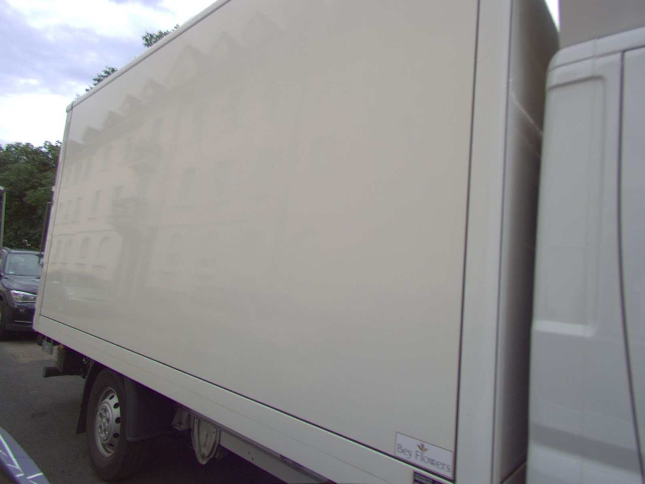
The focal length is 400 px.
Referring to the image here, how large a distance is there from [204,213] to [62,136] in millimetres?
2723

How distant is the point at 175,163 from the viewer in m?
2.35

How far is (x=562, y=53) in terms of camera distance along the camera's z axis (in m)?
1.08

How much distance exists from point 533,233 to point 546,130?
0.27 metres

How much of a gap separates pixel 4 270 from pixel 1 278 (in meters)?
0.53

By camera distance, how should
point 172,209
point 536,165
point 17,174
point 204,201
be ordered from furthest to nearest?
point 17,174
point 204,201
point 172,209
point 536,165

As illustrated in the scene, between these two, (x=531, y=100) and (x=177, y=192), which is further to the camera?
(x=177, y=192)

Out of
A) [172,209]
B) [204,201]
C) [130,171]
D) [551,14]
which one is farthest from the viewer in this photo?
[130,171]

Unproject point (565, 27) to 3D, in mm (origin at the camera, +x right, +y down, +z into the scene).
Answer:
(659, -567, 1095)

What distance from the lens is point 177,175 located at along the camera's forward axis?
7.74ft

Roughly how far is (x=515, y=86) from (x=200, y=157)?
5.53 ft

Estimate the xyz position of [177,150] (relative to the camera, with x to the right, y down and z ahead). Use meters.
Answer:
(-0.88, -0.54, 2.44)

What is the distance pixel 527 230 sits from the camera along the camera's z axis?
1.03 meters

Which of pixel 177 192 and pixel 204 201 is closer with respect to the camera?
pixel 204 201

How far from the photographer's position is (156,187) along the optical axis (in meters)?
2.34

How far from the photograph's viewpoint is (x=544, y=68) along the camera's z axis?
3.48ft

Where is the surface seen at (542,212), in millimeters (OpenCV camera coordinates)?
(578, -75, 1063)

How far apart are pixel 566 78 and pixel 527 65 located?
0.12 m

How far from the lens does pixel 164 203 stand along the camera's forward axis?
2.38 meters

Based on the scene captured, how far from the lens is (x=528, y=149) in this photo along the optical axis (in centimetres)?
112

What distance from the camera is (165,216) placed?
2055 millimetres

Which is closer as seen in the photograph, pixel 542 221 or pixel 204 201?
pixel 542 221

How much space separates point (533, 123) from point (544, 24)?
381mm
